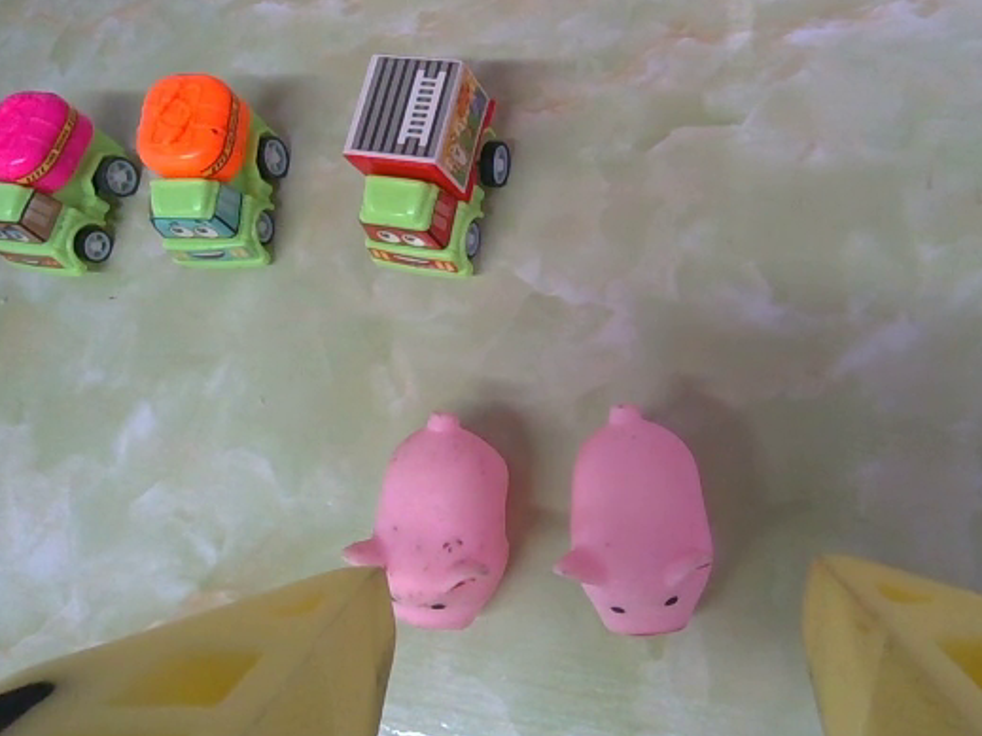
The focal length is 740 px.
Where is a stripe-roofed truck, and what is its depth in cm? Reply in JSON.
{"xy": [424, 150], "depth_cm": 17.7}
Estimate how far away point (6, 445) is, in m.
0.226
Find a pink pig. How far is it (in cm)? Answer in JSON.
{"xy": [438, 542], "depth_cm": 16.3}
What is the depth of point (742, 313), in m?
0.187
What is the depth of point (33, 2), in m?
0.276
